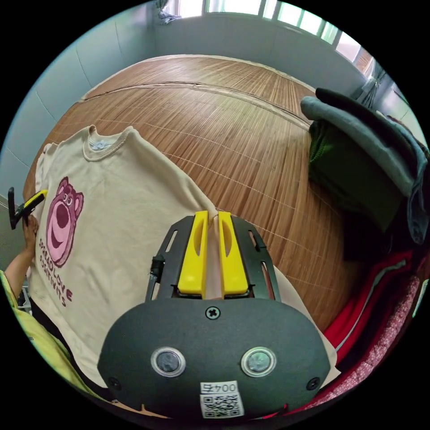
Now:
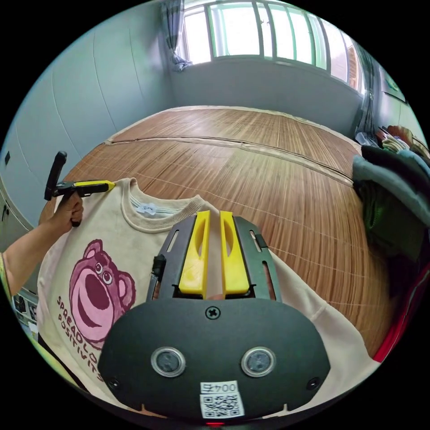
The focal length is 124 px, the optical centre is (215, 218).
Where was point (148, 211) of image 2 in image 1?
[99, 146]
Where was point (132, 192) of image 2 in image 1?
[91, 137]
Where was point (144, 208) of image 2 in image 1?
[97, 145]
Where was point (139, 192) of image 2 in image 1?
[96, 135]
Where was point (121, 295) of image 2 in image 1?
[75, 210]
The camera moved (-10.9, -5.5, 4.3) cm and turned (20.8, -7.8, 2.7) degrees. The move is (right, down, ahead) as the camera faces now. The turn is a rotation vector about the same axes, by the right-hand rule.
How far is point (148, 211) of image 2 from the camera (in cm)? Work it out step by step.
Same point in image 1: (99, 146)
Lens distortion: too large to triangulate
Estimated depth: about 19.9 cm
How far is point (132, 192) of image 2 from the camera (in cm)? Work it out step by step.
Same point in image 1: (91, 137)
Lens distortion: too large to triangulate
Estimated depth: about 23.0 cm
